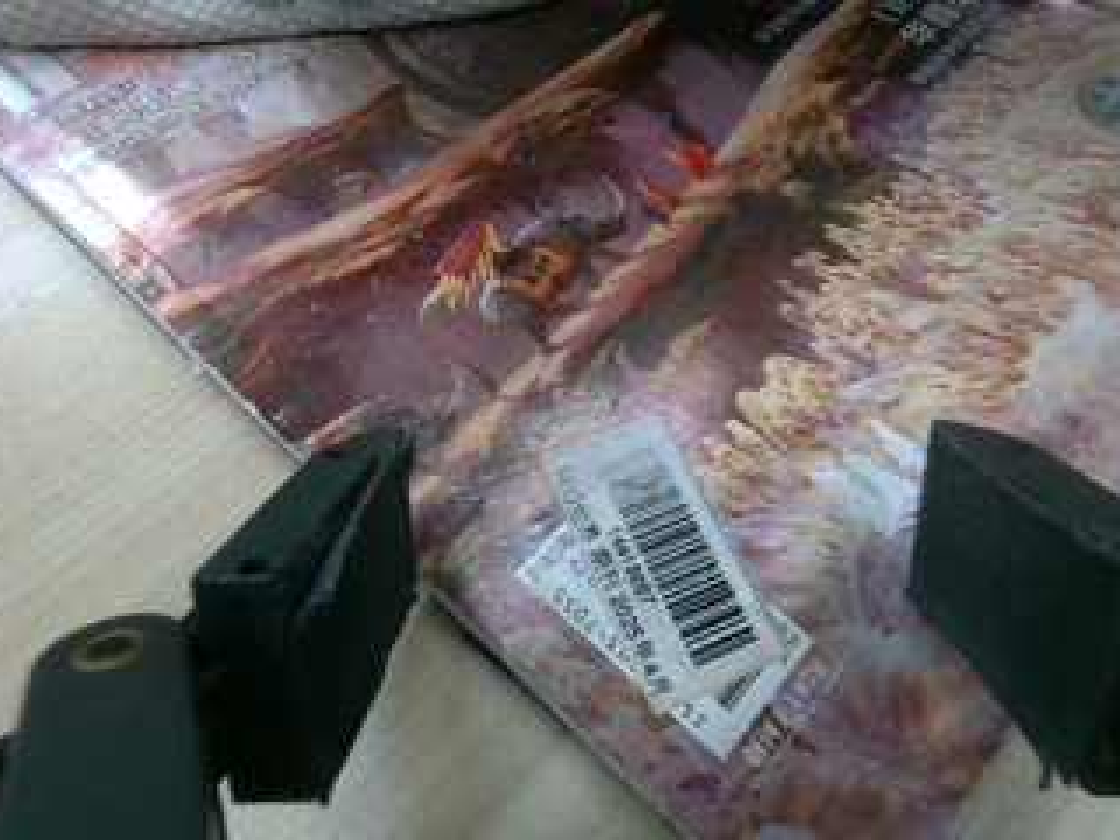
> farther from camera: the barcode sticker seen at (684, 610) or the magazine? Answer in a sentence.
Between the barcode sticker seen at (684, 610) and the magazine, the more distant from the lens is the magazine.
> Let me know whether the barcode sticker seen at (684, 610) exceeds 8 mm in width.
Yes.
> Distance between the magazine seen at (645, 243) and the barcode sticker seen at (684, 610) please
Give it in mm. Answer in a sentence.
The segment joining the magazine seen at (645, 243) and the barcode sticker seen at (684, 610) has a length of 66 mm.
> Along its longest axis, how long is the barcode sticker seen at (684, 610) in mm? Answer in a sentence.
Tip to tip, the barcode sticker seen at (684, 610) measures about 38 mm.
